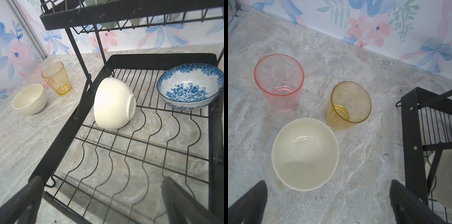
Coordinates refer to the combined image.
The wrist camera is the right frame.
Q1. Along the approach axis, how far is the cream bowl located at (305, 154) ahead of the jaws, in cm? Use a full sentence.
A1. The gripper's remaining advance to be level with the cream bowl located at (305, 154) is 14.8 cm.

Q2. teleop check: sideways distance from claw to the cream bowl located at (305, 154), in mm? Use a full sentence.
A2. The side-to-side move that centers the gripper on the cream bowl located at (305, 154) is 48 mm left.

